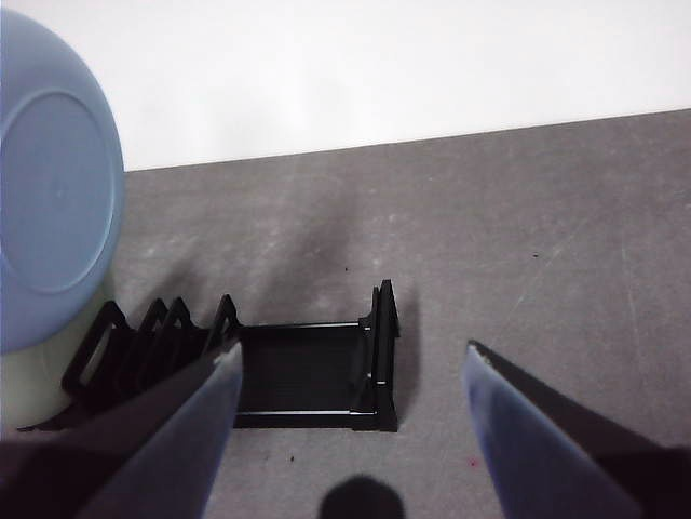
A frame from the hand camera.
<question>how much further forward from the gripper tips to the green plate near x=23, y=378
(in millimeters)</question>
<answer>approximately 229 mm</answer>
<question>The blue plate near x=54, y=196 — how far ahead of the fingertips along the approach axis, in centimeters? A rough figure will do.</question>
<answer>approximately 18 cm</answer>
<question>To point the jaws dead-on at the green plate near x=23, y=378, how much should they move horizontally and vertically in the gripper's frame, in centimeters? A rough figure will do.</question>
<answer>left: 28 cm; down: 17 cm</answer>
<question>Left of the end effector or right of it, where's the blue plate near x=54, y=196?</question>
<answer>left</answer>
